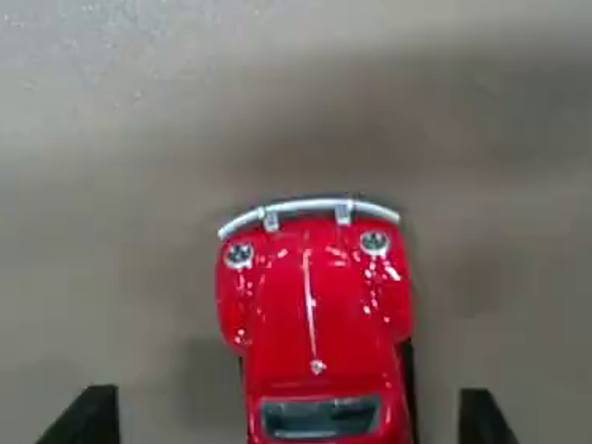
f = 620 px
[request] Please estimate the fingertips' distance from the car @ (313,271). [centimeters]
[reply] 4.0 centimeters
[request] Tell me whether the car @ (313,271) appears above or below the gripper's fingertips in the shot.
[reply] above
